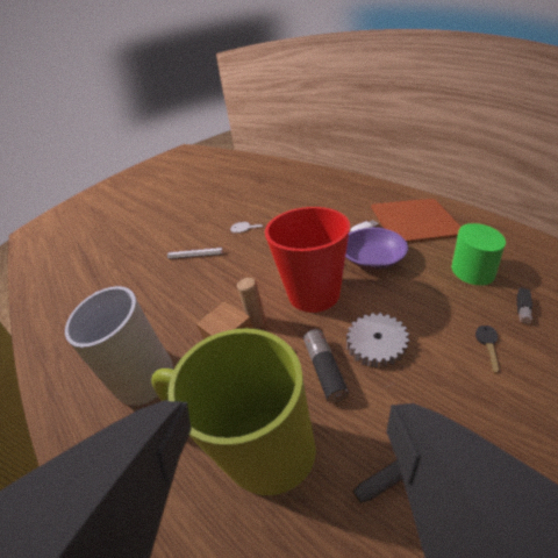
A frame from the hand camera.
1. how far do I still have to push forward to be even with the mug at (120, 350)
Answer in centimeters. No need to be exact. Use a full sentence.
Along where the gripper points, the separation between its tips and the mug at (120, 350) is 11 cm.
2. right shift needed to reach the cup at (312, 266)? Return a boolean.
True
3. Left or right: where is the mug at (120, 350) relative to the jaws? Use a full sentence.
Horizontally, the mug at (120, 350) is offset from the gripper to the left.
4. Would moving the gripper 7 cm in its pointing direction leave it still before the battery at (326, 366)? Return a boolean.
True
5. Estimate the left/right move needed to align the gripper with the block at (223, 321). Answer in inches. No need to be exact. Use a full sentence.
Seen from the wrist camera, the block at (223, 321) is offset from the fingertips by 2 in to the left.
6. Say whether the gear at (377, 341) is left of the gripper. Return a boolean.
False
